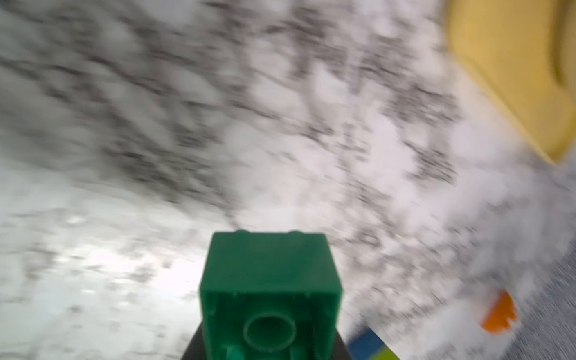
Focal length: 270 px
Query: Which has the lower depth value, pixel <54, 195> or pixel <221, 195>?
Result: pixel <54, 195>
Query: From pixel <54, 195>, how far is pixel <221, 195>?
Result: about 6.4 cm
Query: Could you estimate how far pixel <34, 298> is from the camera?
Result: about 9.8 cm
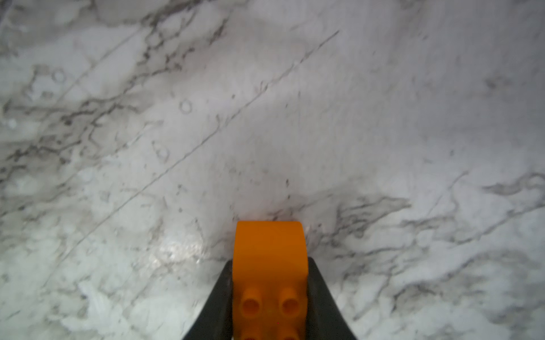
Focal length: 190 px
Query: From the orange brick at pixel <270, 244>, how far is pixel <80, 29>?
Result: about 11.7 cm
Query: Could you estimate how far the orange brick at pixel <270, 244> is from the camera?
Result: about 8.1 cm
